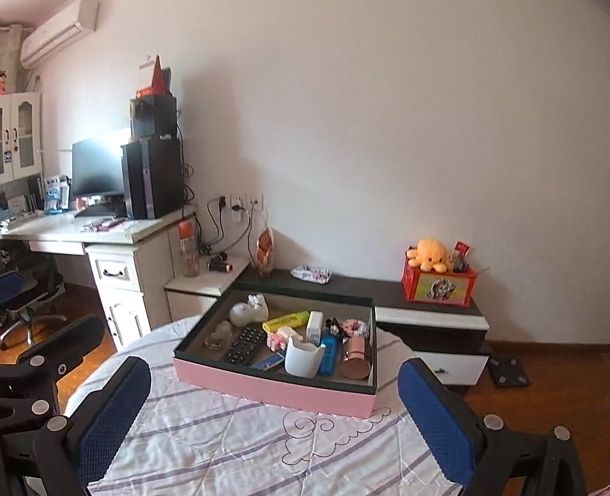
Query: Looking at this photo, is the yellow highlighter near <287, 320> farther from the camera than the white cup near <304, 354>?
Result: Yep.
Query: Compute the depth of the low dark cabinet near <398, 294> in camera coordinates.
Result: 133.6 cm.
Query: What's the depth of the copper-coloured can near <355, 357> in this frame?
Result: 39.6 cm.
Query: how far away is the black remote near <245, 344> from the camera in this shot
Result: 45.0 cm.
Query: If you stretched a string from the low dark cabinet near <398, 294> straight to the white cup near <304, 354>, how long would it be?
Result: 104.2 cm.
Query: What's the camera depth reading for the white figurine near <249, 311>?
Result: 50.7 cm.
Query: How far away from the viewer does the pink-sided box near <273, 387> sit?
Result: 34.9 cm.
